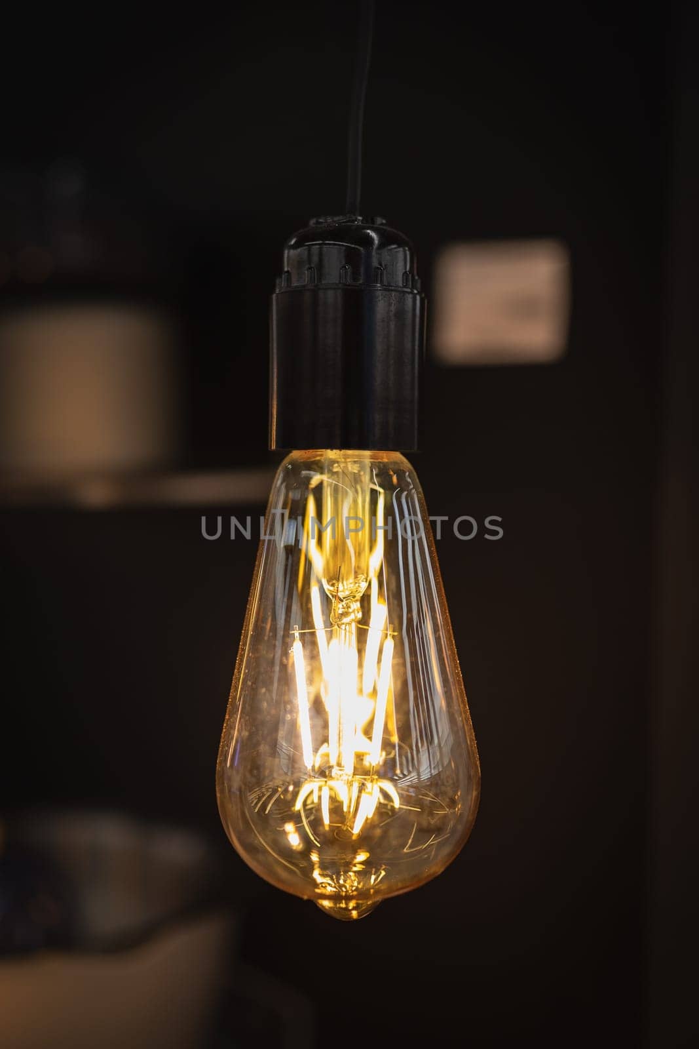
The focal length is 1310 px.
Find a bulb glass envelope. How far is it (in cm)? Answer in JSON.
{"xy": [347, 693], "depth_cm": 32.5}
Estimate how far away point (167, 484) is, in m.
0.444
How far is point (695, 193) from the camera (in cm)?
40.6
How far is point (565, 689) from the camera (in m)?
0.431
